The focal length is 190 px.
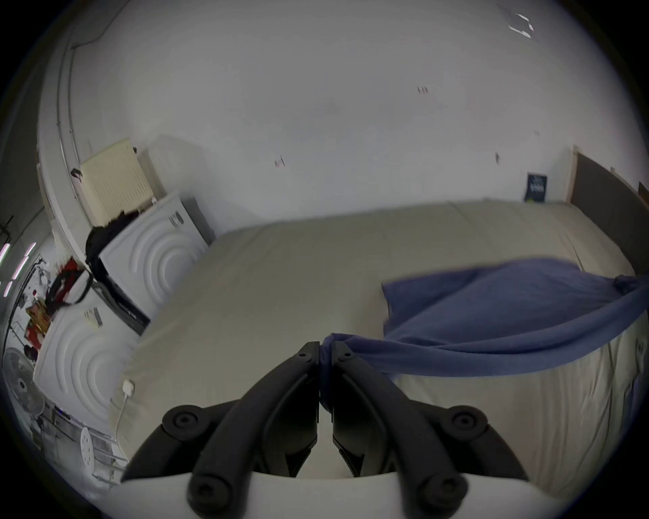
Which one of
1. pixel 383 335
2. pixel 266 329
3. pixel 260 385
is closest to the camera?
pixel 260 385

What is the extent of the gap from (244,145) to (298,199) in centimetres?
37.7

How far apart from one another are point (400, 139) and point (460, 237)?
44.5 centimetres

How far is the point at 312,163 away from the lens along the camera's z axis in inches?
29.78

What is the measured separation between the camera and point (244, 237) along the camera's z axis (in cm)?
84.0

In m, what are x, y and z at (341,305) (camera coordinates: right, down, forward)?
(0.036, 0.100, 0.415)

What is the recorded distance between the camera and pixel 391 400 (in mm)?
53

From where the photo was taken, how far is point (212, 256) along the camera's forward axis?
30.78 inches

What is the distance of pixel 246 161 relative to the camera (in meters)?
0.79

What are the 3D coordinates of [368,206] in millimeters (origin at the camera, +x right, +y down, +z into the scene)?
(200, -244, 842)

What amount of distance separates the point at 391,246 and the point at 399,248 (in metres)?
0.02

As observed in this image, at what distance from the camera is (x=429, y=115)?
0.53 meters

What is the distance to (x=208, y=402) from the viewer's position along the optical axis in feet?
0.92

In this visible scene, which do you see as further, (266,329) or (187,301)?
(187,301)

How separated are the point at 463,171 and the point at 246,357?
100.4 centimetres

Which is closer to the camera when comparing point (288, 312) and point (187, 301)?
point (288, 312)

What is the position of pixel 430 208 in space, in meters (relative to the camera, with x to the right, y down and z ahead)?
(0.407, -0.198, 0.656)

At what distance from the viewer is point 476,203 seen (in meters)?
0.62

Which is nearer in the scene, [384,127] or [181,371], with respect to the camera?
[181,371]

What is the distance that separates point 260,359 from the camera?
350mm

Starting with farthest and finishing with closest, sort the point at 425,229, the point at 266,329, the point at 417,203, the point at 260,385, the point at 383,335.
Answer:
the point at 417,203 > the point at 425,229 > the point at 266,329 > the point at 383,335 > the point at 260,385

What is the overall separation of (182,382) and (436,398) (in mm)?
538

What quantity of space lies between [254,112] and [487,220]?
1013 millimetres
